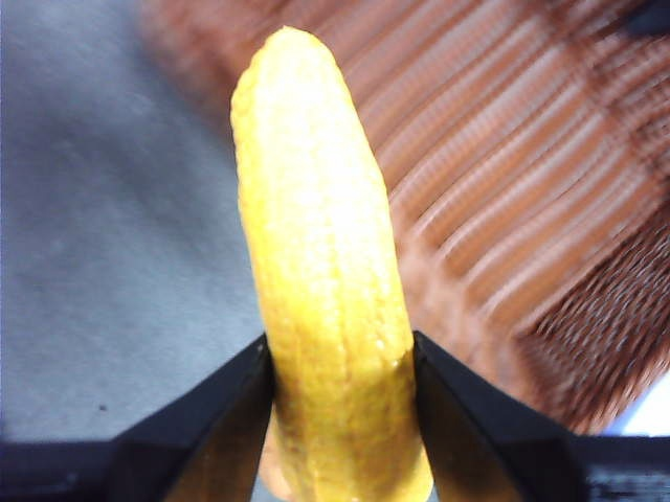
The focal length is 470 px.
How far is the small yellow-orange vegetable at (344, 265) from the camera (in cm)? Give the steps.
Real size ≈ 3.4 cm
Edge pixels: (254, 278), (396, 258)
Apparent size = √((396 − 254)² + (278 − 258)²) = 143 px
Depth = focal length × real size / apparent size = 470 × 3.4 / 143 = 11.2 cm
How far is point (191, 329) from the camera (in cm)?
32.0
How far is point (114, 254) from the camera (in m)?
0.32
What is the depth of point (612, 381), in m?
0.26
